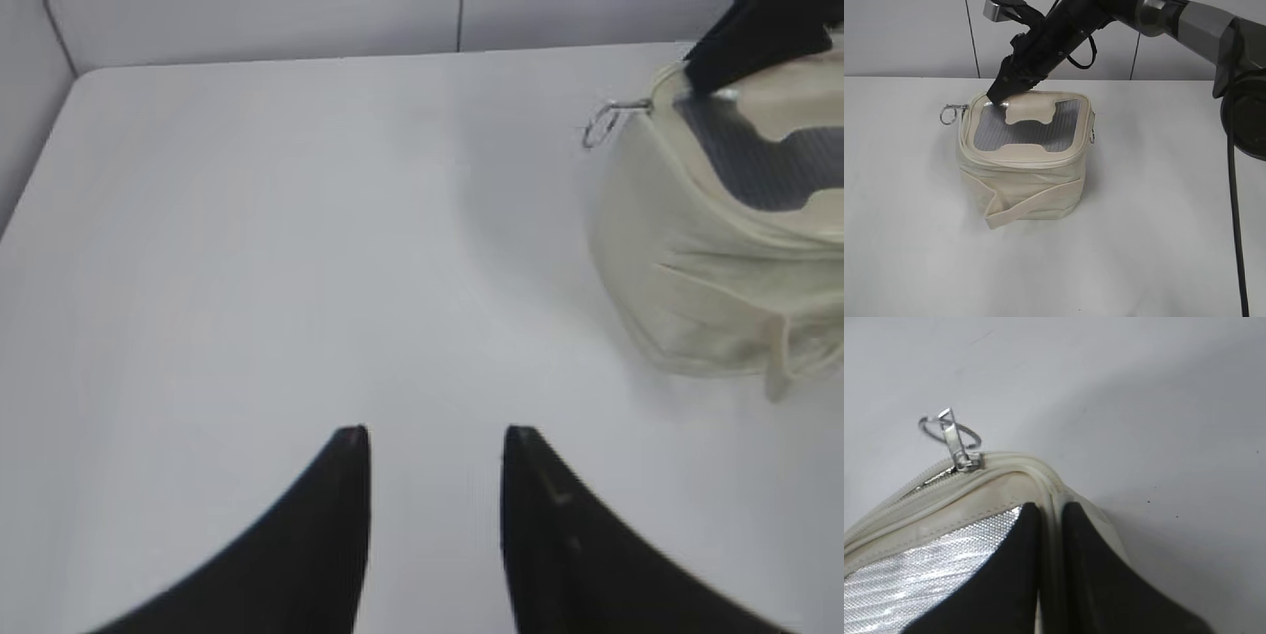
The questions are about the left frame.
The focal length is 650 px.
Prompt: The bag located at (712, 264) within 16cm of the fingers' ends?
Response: no

